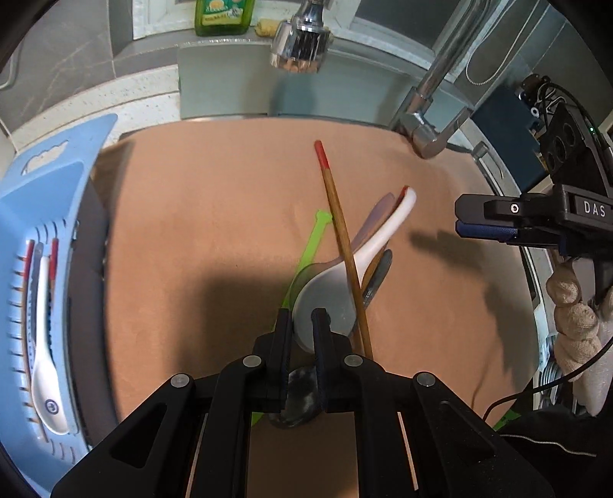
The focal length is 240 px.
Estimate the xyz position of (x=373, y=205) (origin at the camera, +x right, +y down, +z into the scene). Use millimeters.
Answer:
(67, -46, 213)

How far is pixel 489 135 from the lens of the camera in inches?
16.24

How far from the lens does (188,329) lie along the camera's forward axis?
0.138m

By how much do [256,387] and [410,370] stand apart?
14.6 centimetres

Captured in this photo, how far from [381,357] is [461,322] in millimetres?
103

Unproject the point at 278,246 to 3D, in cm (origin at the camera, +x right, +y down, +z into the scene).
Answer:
(-1.8, -0.6, 17.6)

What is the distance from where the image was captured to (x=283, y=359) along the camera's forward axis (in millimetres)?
80

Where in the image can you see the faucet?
(303, 38)

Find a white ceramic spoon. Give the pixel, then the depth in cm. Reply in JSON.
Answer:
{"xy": [383, 234], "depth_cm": 18.6}

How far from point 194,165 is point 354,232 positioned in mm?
158

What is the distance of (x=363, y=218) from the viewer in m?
0.203

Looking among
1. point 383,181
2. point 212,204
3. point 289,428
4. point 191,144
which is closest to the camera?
point 289,428

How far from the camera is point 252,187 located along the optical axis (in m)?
0.191

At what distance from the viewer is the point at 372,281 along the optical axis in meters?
0.180

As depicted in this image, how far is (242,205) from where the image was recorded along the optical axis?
183 mm

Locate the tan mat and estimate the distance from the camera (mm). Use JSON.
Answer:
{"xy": [191, 229], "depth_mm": 165}

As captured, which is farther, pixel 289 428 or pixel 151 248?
pixel 151 248

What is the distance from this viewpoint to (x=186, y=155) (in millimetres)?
193

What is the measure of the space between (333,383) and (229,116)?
1.041 ft

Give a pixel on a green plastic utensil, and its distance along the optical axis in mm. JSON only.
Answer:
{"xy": [312, 244], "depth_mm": 181}

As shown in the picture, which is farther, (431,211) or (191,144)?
(431,211)

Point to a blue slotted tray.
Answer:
(57, 183)
